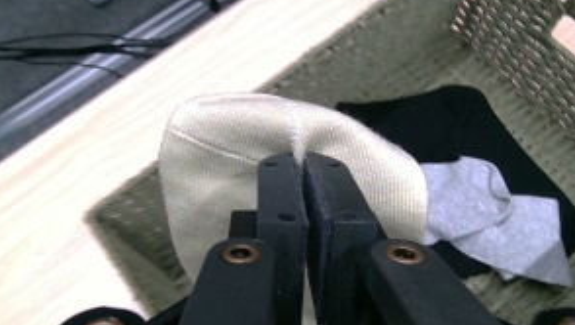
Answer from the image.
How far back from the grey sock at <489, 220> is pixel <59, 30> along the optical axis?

About 38.3 inches

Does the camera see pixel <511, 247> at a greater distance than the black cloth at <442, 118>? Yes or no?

No

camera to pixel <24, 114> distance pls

About 47.1 inches

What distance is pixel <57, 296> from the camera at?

About 14.8 inches

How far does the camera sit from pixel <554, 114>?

About 16.0 inches

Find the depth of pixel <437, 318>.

About 2.4 inches

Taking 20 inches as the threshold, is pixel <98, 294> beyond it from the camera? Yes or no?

No

